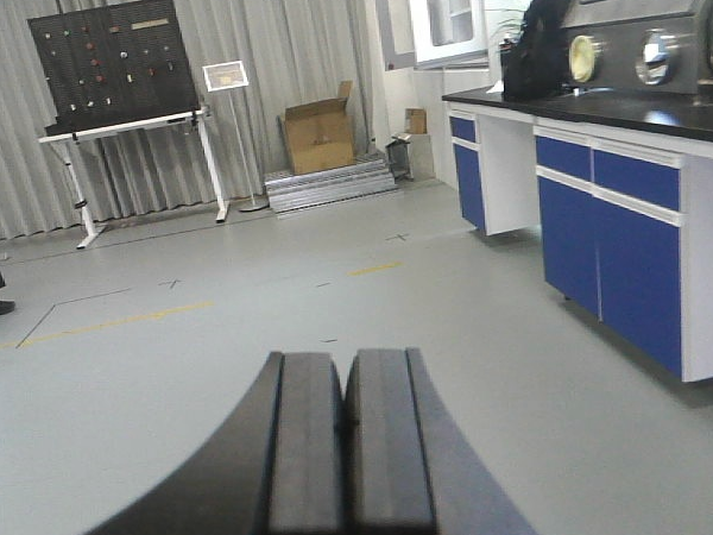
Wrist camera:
The depth of the point at 504,209 is nine feet.
Out of the point at 353,302 and the point at 582,186, closest to the camera is the point at 582,186.
In camera coordinates, the point at 472,301 has a depth of eight feet.
In this image, the depth of the point at 33,303 is roughly eleven feet.
The actual distance between the point at 582,186 and the point at 216,370 is close to five feet.
As far as I can tell, the point at 216,370 is seven feet from the camera.
